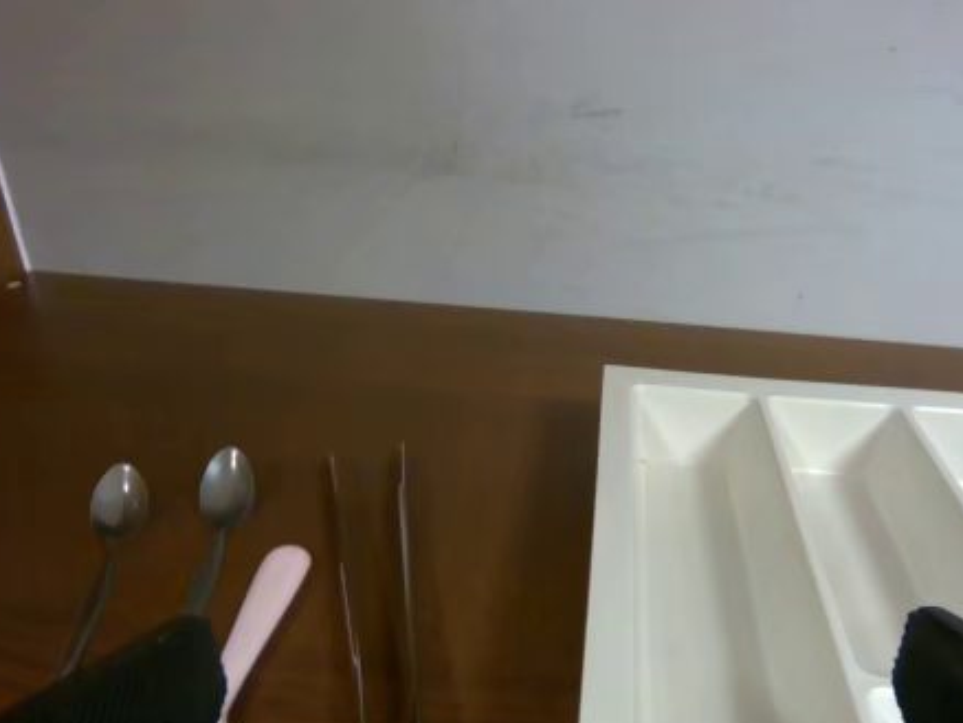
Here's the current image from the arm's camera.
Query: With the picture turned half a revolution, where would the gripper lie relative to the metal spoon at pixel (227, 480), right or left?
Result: left
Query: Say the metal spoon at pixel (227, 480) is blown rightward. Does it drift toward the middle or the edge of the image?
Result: the middle
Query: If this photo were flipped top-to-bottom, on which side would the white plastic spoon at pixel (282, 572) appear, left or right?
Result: left
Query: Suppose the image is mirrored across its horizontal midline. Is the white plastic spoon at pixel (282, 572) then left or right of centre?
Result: left
